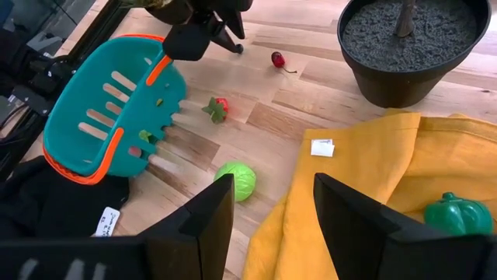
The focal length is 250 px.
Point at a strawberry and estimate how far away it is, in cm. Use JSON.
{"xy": [216, 109], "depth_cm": 36.4}
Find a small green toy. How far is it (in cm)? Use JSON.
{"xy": [234, 167], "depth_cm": 30.6}
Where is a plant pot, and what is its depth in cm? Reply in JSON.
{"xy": [396, 89], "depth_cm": 25.0}
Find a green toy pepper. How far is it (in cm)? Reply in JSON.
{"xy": [458, 215], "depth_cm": 20.9}
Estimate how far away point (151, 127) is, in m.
0.380
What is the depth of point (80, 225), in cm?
40.0
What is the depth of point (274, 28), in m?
0.428
